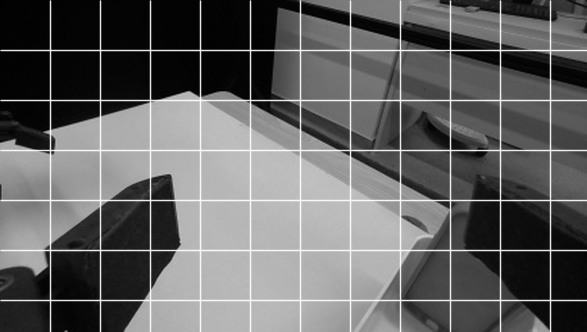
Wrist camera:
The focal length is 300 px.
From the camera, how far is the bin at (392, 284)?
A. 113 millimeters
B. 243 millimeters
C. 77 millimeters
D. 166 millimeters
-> B
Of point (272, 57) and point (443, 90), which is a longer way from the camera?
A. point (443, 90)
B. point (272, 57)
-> B
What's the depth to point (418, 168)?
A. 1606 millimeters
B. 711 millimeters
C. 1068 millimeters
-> A
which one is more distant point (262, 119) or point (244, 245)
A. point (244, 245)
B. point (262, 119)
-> B
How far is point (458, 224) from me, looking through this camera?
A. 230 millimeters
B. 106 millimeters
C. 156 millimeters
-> A
